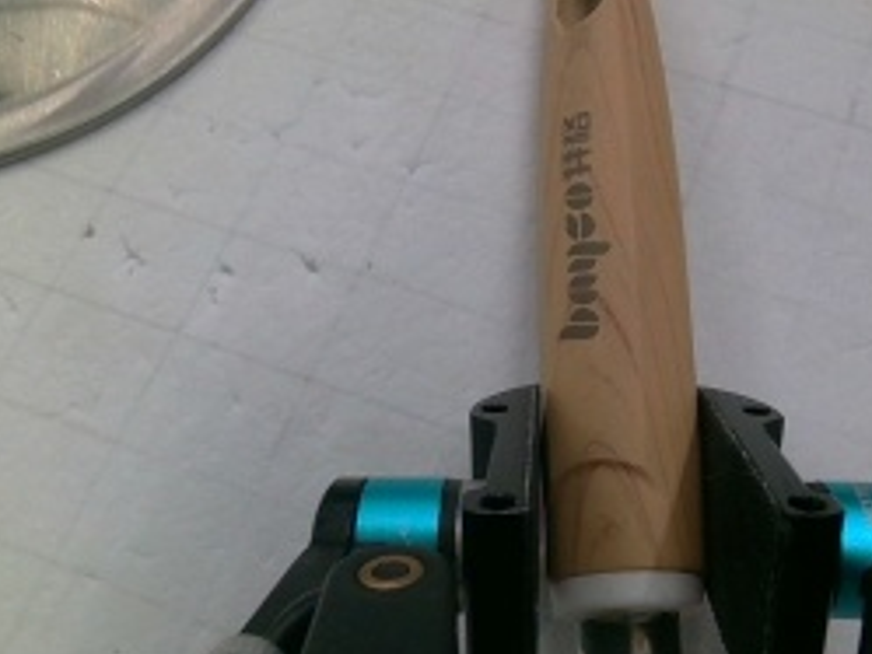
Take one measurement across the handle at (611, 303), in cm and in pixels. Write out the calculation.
Real size ≈ 1.8 cm
Opposite edges: (545, 307), (689, 300)
Size in pixels = √((689 - 545)² + (307 - 300)²) = 144 px
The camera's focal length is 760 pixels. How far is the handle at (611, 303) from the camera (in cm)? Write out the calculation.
Depth = focal length · real size / size in pixels = 760 · 1.8 / 144 = 9.5 cm
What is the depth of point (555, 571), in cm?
8.6
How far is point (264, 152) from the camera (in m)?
0.14
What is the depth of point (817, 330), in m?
0.13
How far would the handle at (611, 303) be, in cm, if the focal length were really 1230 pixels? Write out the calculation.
Depth = focal length · real size / size in pixels = 1230 · 1.8 / 144 = 15.4 cm
